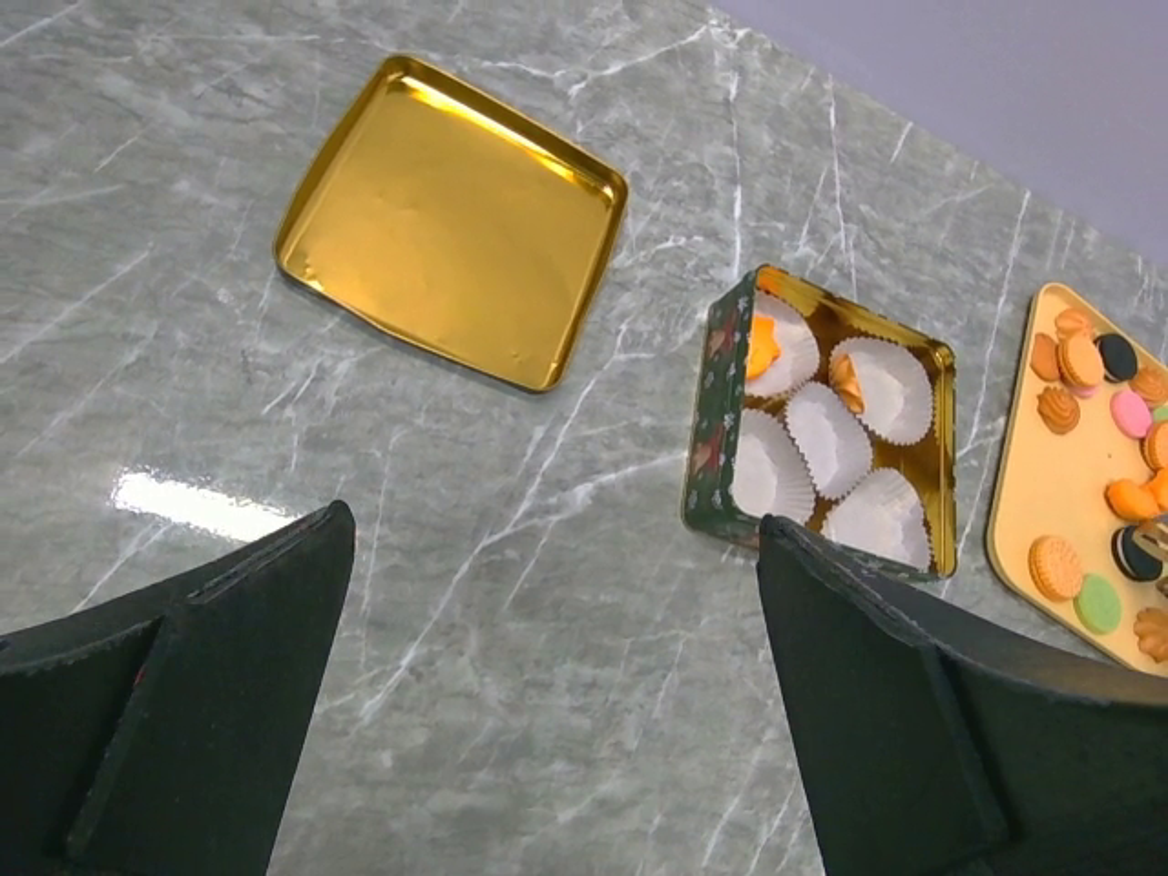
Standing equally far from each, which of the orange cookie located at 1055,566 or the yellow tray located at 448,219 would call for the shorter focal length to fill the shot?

the yellow tray

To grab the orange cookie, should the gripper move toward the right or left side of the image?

right

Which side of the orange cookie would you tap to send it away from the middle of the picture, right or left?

left

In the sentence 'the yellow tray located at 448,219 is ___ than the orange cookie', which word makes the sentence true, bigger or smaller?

bigger

